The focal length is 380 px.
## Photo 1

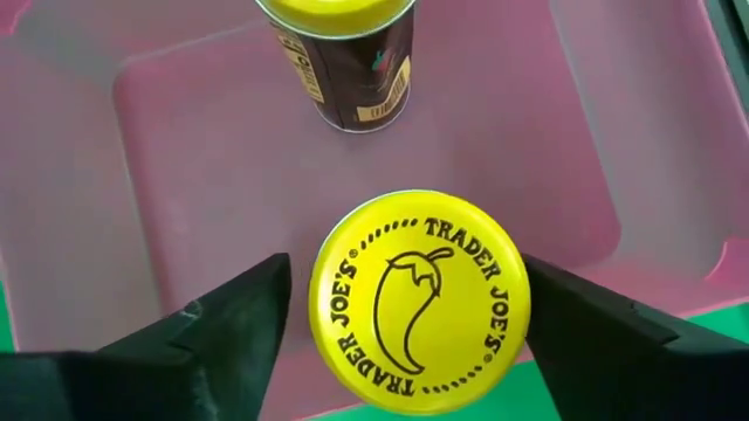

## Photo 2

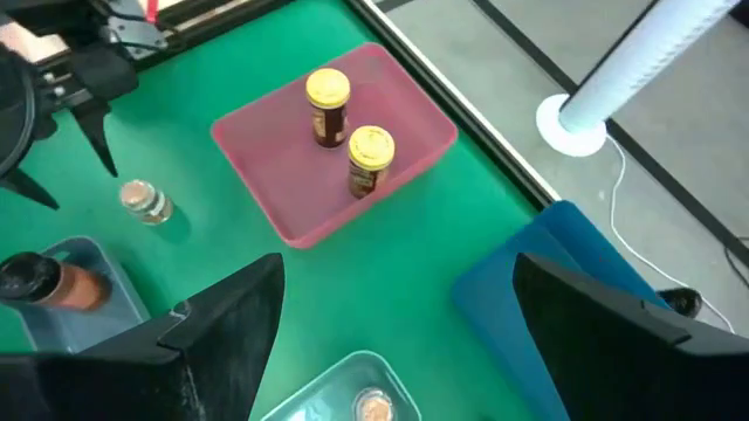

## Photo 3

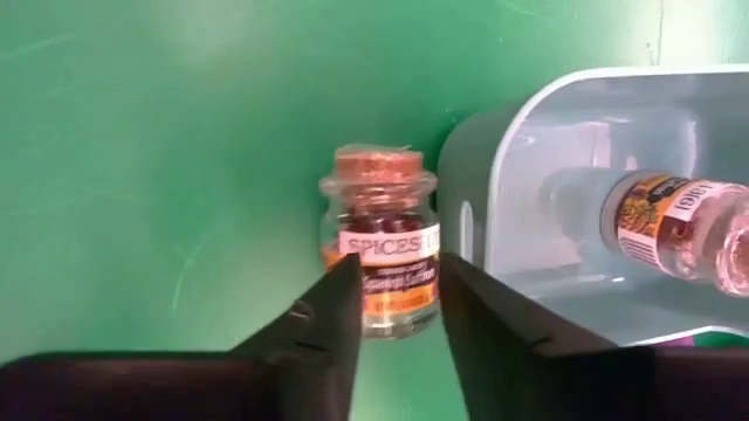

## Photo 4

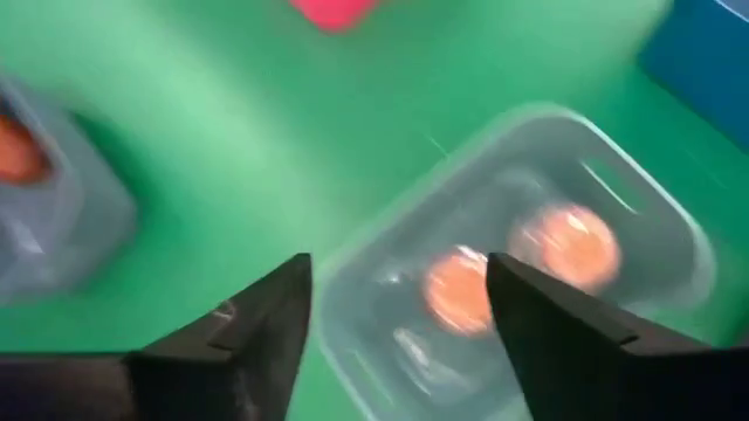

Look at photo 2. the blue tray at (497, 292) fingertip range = 403 mm.
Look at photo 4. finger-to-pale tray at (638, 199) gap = 177 mm.
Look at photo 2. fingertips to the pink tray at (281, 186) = 421 mm.
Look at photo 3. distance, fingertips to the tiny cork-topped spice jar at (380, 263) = 10 mm.
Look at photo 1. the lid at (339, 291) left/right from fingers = Left: 17 mm.
